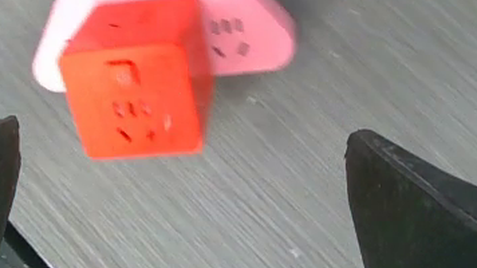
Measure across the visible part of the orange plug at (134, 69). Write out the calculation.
Real size ≈ 8.0 cm
Edges: (127, 1), (145, 156)
Size in the image = √((145 - 127)² + (156 - 1)²) = 156 px
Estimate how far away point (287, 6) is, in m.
0.341
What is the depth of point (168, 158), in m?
0.360
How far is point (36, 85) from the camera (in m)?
0.376
